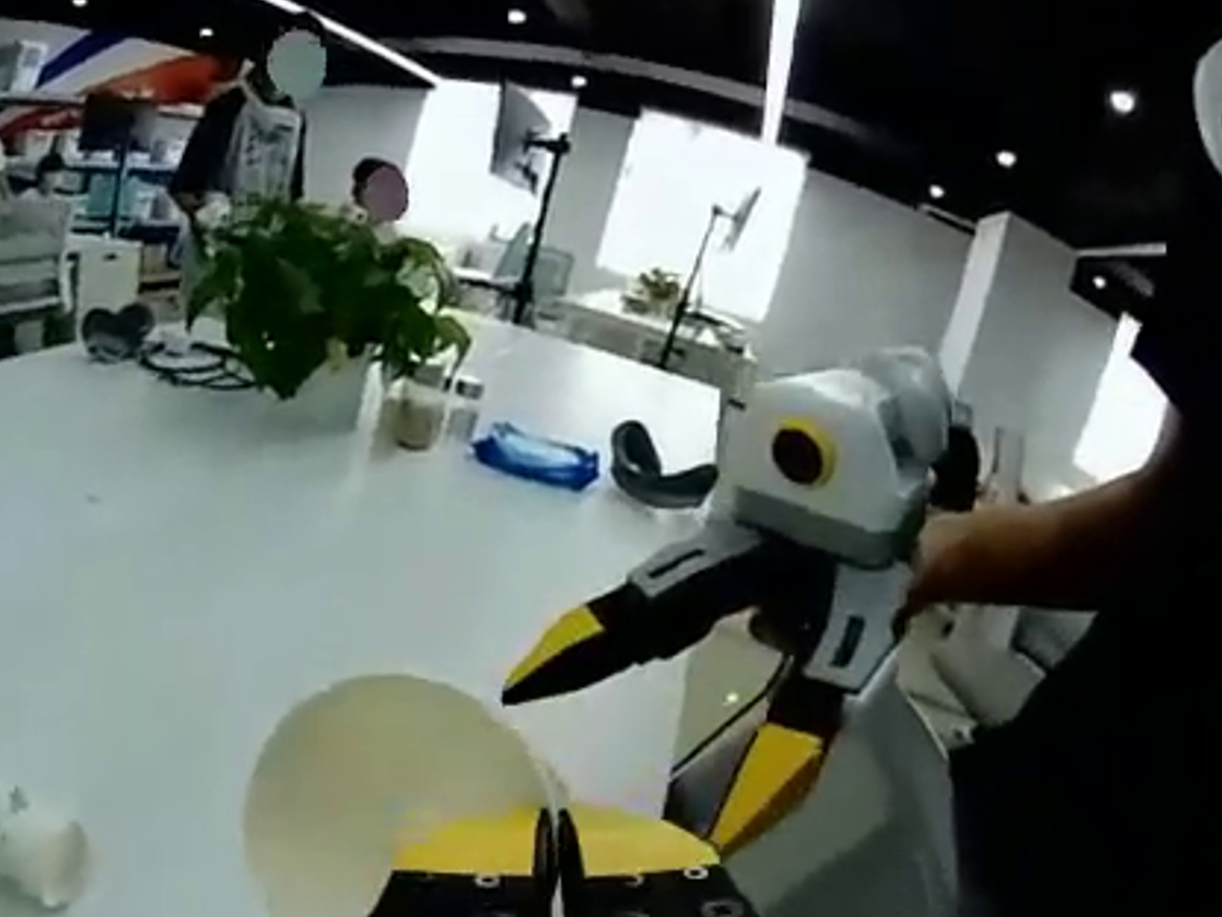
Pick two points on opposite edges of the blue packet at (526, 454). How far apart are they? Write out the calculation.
Actual size ≈ 17.4 cm
Endpoints: (477, 438), (597, 478)
Size in pixels = √((597 - 477)² + (478 - 438)²) = 126 px
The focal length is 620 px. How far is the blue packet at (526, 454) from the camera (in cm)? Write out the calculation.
Depth = focal length · actual size / size in pixels = 620 · 17.4 / 126 = 85.6 cm
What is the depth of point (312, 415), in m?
0.826
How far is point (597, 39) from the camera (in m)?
3.981
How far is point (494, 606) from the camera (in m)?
0.563
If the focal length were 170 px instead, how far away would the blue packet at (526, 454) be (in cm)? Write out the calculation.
Depth = focal length · actual size / size in pixels = 170 · 17.4 / 126 = 23.5 cm
